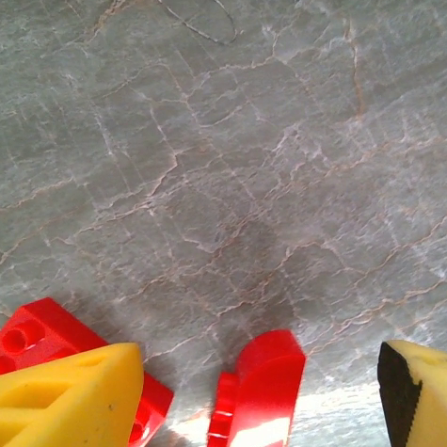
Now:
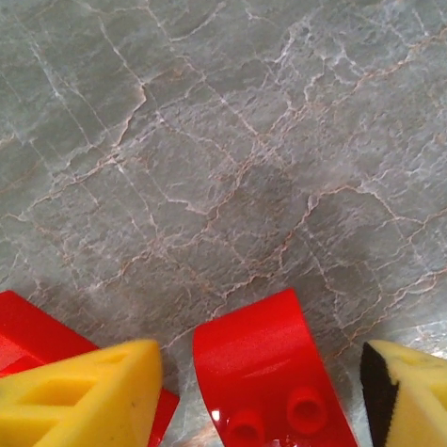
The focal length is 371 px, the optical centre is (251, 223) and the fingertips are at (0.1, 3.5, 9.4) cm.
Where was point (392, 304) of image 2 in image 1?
[340, 331]
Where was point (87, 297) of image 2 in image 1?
[111, 308]
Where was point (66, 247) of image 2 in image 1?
[100, 267]
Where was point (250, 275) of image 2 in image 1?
[239, 301]
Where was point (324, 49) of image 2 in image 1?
[306, 146]
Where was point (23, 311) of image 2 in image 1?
[61, 314]
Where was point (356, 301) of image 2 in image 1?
[314, 326]
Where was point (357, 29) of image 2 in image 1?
[329, 136]
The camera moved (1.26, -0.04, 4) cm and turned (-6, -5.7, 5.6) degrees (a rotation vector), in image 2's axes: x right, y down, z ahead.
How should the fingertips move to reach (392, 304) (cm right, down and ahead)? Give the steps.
Match in image 1: (340, 331)
Lens distortion: small
Corrected for the turn = (340, 331) rotated by (6, 5.7, -5.6) degrees = (386, 282)
Disparity in y = 282 - 304 = -22 px
Pixels from centre = 282 - 223 = 59 px
Depth = (focal length × move down - pixels from centre × move ahead) / disparity = (371 × (-0.04) - 59 × 4) / (-22) = (-14.84 - 236) / (-22) = -250.84 / (-22) = 11.4 cm
Right of the camera = (x - centre x) × depth / focal length = (392 - 251) × 11.4 / 371 = 4.3 cm
Down from the camera = (y - centre y) × depth / focal length = (304 - 223) × 11.4 / 371 = 2.5 cm
Offset = (right, down, depth) - fingertips = (4.3, 2.5, 11.4) - (0.1, 3.5, 9.4) = (4.2, -1.0, 2.0) cm
Between the fingers? no
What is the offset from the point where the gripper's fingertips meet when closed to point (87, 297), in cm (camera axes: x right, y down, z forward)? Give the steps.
Match in image 1: (111, 308)
Lens distortion: small
Corrected for the turn = (111, 308) rotated by (6, 5.7, -5.6) degrees = (161, 277)
Disparity in x = 161 - 87 = 74 px
Pixels from centre = 161 - 251 = -90 px
Depth = (focal length × move right - pixels from centre × move ahead) / disparity = (371 × 1.26 - (-90) × 4) / 74 = (467.46 - (-360)) / 74 = 827.46 / 74 = 11.2 cm
Right of the camera = (x - centre x) × depth / focal length = (87 - 251) × 11.2 / 371 = -5.0 cm
Down from the camera = (y - centre y) × depth / focal length = (297 - 223) × 11.2 / 371 = 2.2 cm
Offset = (right, down, depth) - fingertips = (-5.0, 2.2, 11.2) - (0.1, 3.5, 9.4) = (-5.1, -1.3, 1.8) cm
Between the fingers? no
